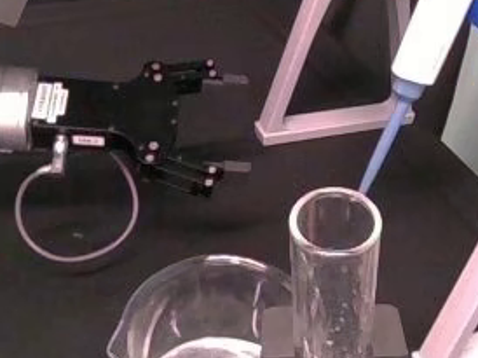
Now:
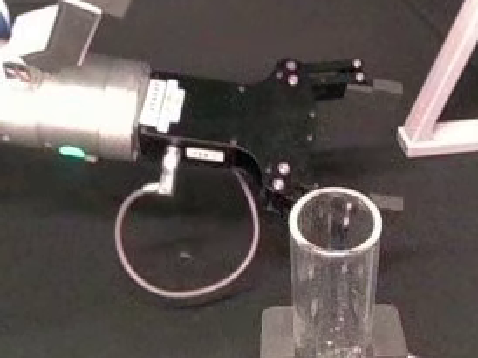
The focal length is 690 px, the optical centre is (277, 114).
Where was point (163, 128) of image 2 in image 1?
[51, 120]
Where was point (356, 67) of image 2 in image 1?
[209, 65]
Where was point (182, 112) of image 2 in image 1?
[67, 107]
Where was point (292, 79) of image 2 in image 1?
[157, 77]
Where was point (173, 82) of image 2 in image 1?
[58, 84]
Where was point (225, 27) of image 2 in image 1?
[101, 49]
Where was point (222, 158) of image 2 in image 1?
[102, 142]
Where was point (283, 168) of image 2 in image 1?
[153, 145]
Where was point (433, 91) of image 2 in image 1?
[280, 88]
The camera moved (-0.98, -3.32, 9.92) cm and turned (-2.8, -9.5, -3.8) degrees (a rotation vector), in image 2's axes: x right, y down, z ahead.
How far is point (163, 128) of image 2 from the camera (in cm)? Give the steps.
In image 1: (51, 120)
Lens distortion: small
Without the rotation = (51, 120) rotated by (2.8, 9.5, 3.8) degrees = (173, 76)
Parallax in y = 76 - 128 = -52 px
Pixels from centre = 76 - 114 = -38 px
Depth = (focal length × move down - pixels from centre × move ahead) / parallax = (690 × (-3.32) - (-38) × 9.92) / (-52) = (-2290.8 - (-376.96)) / (-52) = -1913.84 / (-52) = 36.8 cm
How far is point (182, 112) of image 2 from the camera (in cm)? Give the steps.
In image 1: (67, 107)
Lens distortion: small
Without the rotation = (67, 107) rotated by (2.8, 9.5, 3.8) degrees = (189, 64)
Parallax in y = 64 - 112 = -48 px
Pixels from centre = 64 - 114 = -50 px
Depth = (focal length × move down - pixels from centre × move ahead) / parallax = (690 × (-3.32) - (-50) × 9.92) / (-48) = (-2290.8 - (-496)) / (-48) = -1794.8 / (-48) = 37.4 cm
